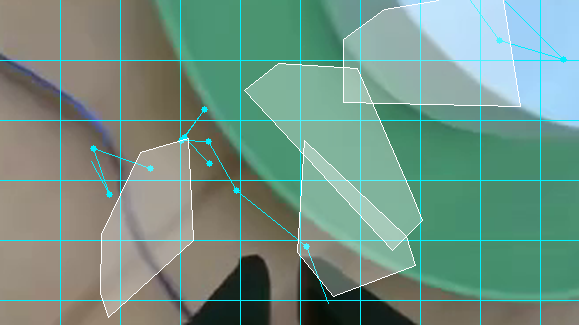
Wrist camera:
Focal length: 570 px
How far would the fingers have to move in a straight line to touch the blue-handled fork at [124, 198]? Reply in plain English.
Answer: It measures 9.7cm.
